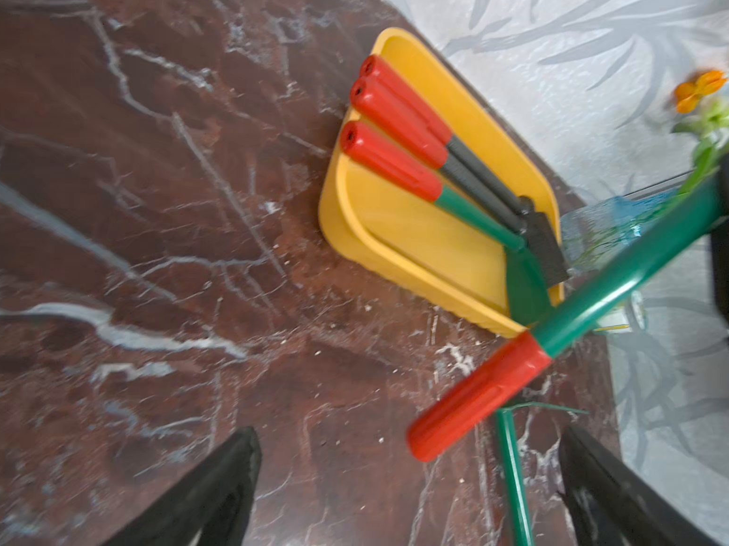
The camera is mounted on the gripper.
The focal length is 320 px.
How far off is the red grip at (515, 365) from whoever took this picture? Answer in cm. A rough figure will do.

about 20 cm

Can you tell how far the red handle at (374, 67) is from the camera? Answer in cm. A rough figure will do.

about 26 cm

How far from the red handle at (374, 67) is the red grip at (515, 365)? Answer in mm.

about 236 mm

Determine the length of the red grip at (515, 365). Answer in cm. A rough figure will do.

about 11 cm

